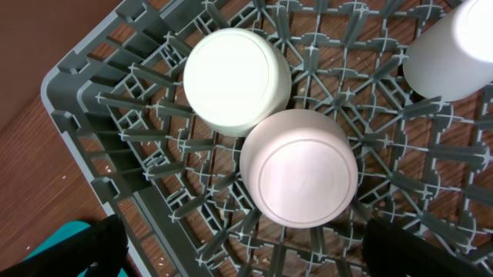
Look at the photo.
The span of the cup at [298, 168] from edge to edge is 9.9 centimetres.
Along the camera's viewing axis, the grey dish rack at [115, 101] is 29.5 centimetres out.
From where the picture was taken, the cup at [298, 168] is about 21.7 centimetres away.
